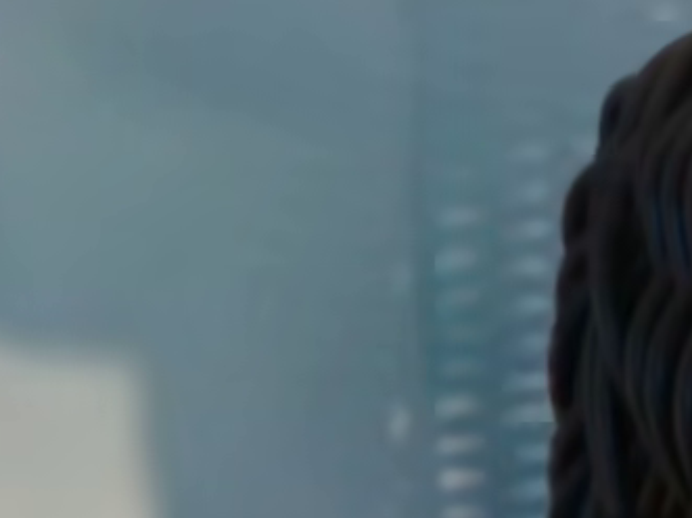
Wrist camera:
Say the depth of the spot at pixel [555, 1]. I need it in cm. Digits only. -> 12.8
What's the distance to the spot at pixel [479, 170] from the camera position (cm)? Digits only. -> 12.8
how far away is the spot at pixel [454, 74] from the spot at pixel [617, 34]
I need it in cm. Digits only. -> 2.1
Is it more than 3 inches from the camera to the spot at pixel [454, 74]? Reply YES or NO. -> YES
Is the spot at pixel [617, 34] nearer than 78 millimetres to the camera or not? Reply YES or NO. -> NO
